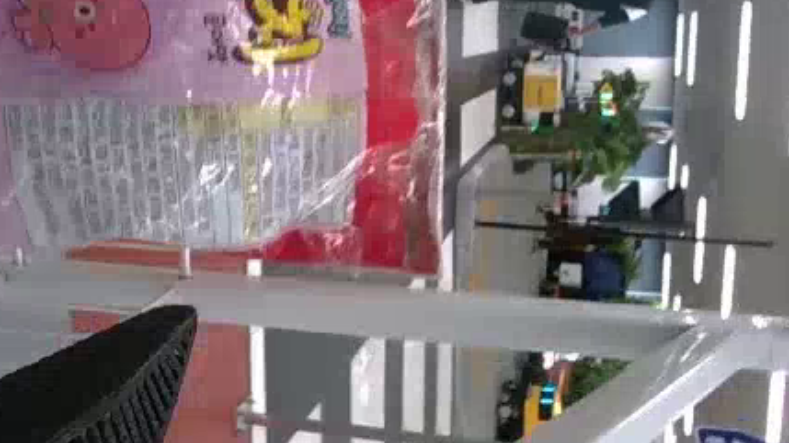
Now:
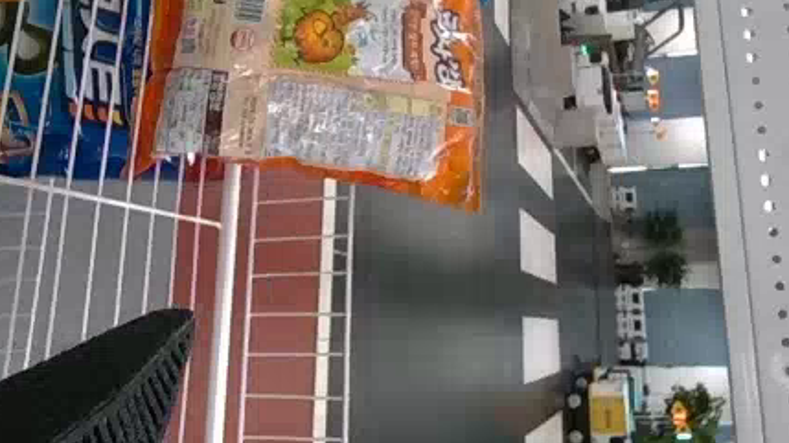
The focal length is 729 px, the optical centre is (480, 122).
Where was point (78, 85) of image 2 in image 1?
out of view
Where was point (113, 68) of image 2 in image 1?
out of view
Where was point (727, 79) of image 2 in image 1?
out of view
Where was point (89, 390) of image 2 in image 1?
on the gripper
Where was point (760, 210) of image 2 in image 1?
out of view
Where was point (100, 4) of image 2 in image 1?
out of view
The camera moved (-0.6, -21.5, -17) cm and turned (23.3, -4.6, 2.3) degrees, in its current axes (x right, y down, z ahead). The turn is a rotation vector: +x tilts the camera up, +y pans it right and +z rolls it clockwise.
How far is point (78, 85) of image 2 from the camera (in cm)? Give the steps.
Same point in image 1: out of view, so can't triangulate
Depth ≈ 48.0 cm
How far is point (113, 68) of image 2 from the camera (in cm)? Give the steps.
Same point in image 1: out of view, so can't triangulate
Depth ≈ 49.5 cm
